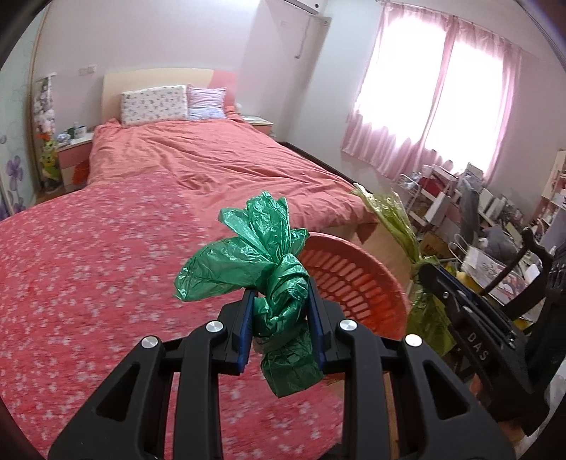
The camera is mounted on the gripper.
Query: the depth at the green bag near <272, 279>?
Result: 0.109 metres
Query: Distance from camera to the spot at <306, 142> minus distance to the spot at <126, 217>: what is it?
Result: 2.725 metres
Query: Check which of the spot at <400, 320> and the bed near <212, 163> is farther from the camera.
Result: the bed near <212, 163>
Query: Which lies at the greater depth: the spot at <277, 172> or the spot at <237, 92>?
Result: the spot at <237, 92>
